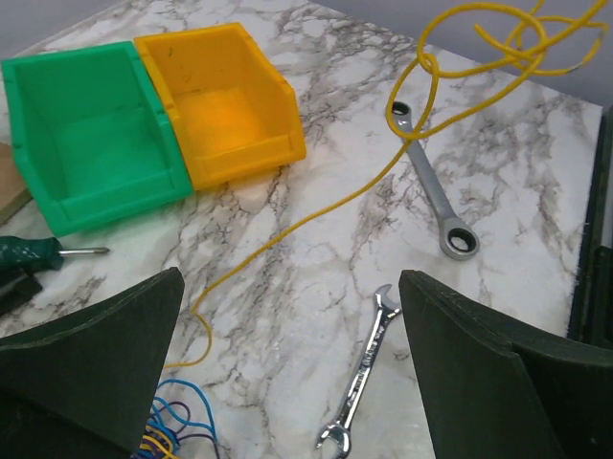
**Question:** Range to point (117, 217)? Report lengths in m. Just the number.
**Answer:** 0.330

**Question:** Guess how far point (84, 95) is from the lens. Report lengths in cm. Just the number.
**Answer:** 39.7

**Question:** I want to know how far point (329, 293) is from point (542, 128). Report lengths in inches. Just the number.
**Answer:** 15.0

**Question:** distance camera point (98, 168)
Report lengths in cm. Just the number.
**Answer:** 38.5

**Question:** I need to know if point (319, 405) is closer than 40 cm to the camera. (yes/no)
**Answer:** Yes.

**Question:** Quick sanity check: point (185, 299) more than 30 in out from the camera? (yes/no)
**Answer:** No.

